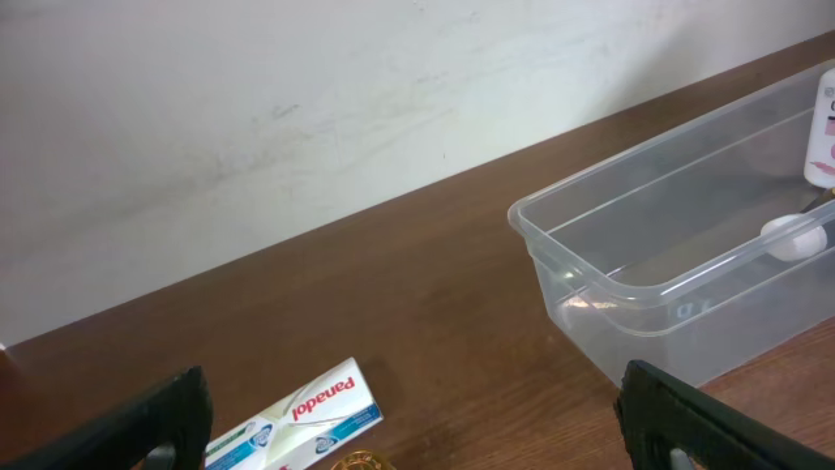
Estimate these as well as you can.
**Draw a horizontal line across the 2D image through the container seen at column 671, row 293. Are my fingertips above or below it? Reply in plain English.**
The fingertips appear below the container seen at column 671, row 293 in the 2D image.

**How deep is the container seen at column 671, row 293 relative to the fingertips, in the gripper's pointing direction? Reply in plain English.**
Projected onto the approach axis, the distance from the fingertips to the container seen at column 671, row 293 comes to 9.5 centimeters.

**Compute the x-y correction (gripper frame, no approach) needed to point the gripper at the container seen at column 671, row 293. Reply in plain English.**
To center the container seen at column 671, row 293 on the tool axis, the gripper moves 11.9 centimeters right and 3.8 centimeters down.

